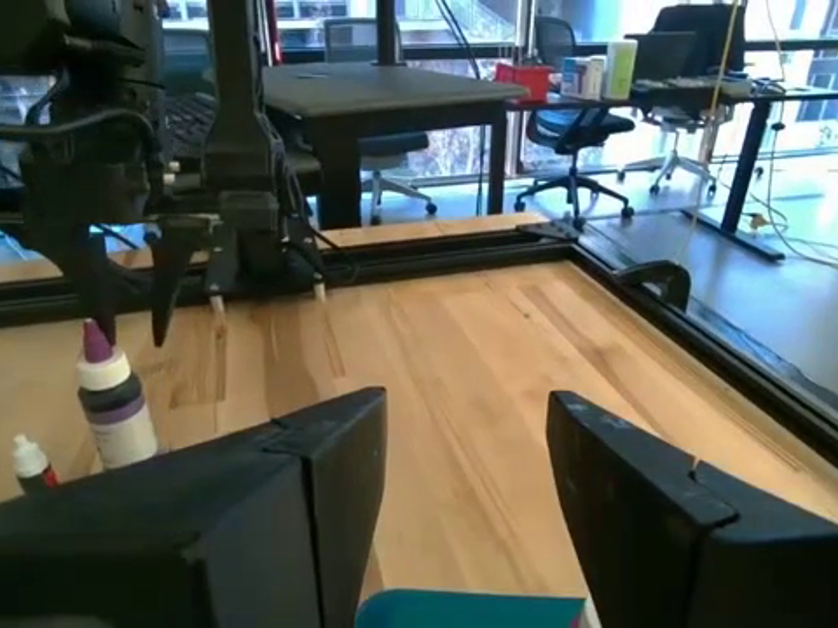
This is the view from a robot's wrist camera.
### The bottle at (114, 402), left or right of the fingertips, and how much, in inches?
7.7 in left to line up with the bottle at (114, 402).

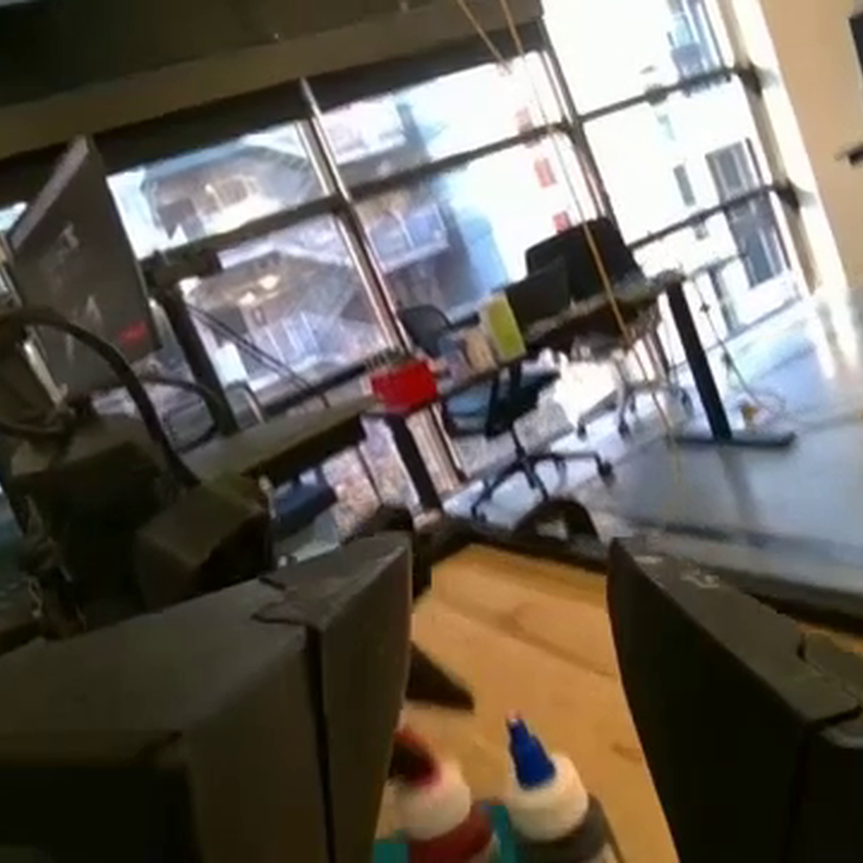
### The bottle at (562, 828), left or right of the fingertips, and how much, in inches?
1.1 in right to line up with the bottle at (562, 828).

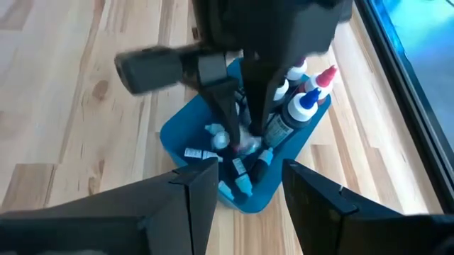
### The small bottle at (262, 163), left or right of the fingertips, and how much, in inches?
1.1 in right to line up with the small bottle at (262, 163).

